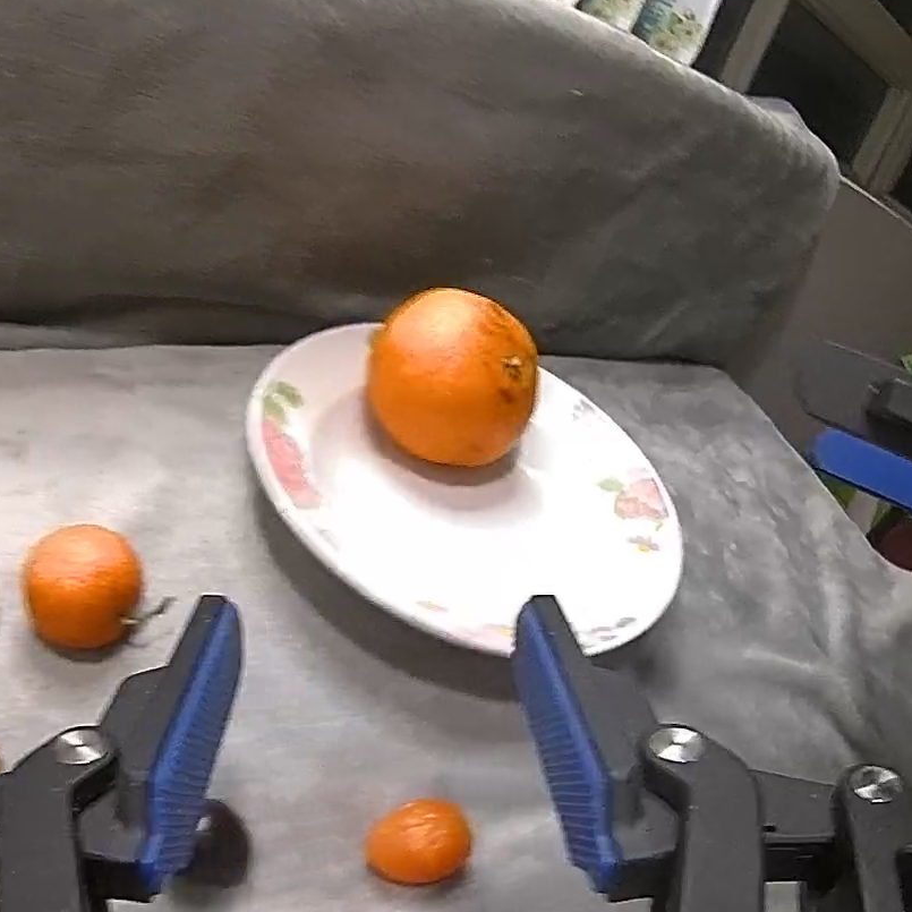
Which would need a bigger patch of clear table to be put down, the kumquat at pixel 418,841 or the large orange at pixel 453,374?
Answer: The large orange
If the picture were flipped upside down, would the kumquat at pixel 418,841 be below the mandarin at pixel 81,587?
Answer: No
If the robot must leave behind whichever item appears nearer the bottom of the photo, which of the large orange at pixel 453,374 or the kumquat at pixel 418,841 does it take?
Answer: The large orange
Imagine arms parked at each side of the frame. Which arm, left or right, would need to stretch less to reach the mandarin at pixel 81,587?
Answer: Left
